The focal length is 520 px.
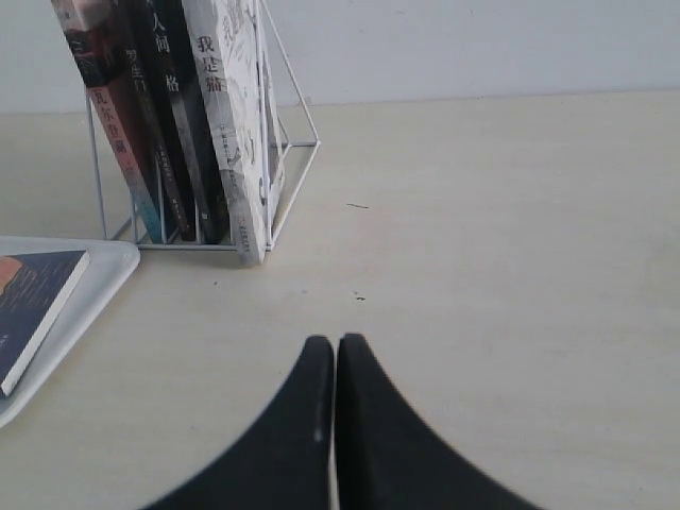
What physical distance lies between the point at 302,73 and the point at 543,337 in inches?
18.30

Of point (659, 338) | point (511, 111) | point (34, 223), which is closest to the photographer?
point (659, 338)

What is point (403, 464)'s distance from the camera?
7.0 cm

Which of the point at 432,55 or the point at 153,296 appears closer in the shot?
the point at 153,296

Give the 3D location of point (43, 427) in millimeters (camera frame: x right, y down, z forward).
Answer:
(-184, 121, 329)

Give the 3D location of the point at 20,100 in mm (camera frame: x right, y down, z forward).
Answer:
(-477, -199, 794)

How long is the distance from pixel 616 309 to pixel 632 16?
0.368 metres

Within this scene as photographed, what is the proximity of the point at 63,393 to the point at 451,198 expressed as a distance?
13.39 inches

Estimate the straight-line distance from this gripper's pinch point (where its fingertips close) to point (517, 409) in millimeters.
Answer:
215

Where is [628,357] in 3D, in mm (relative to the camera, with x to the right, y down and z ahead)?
(173, 74, 315)

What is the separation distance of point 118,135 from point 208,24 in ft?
0.435

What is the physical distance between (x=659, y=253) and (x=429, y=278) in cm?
16.6

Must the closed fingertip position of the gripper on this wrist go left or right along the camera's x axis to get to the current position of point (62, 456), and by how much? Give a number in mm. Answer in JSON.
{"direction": "left", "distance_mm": 161}

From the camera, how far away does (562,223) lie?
42.5 cm

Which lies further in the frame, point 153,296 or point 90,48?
point 153,296

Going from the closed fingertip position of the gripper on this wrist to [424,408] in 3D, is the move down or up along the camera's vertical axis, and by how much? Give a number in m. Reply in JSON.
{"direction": "down", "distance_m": 0.070}

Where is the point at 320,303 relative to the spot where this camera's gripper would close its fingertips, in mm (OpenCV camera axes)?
(-13, 20, 266)

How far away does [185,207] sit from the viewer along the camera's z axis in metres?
0.450

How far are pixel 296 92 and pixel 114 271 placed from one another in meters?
0.352

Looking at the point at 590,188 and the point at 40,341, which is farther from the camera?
the point at 590,188

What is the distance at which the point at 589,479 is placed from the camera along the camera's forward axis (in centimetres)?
26.1

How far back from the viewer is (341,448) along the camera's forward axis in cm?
10.0

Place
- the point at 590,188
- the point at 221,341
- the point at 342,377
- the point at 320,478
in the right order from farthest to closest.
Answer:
the point at 590,188
the point at 221,341
the point at 342,377
the point at 320,478

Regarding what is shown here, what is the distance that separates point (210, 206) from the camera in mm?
441

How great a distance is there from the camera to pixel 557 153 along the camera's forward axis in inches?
20.22

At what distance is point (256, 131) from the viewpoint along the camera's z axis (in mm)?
426

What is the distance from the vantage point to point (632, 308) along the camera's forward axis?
34.5 centimetres
